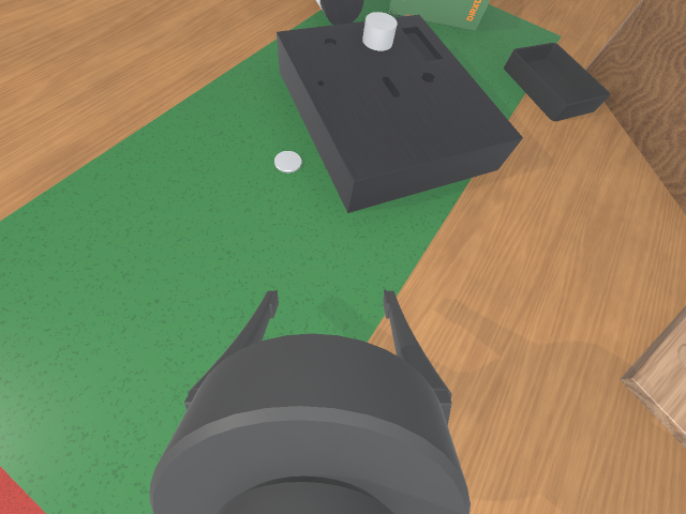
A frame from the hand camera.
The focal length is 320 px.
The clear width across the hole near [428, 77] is 1.2 cm.
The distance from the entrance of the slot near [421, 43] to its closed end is 0.6 cm.
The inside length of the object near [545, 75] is 8.5 cm.
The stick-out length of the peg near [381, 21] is 1.7 cm.
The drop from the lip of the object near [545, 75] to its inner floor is 1.6 cm.
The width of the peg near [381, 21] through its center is 2.7 cm.
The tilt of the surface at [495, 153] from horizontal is 90 degrees.
